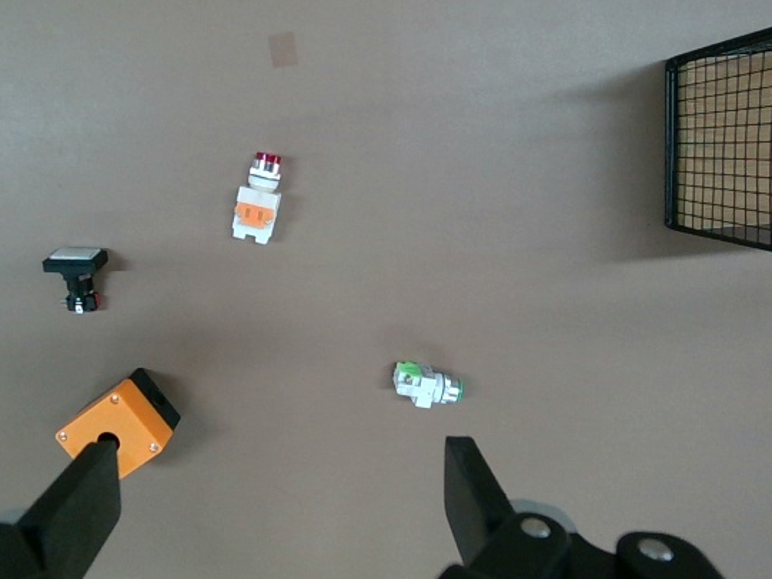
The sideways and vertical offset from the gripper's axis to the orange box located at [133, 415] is 162mm left and 127mm down.
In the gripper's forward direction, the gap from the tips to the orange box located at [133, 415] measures 334mm.
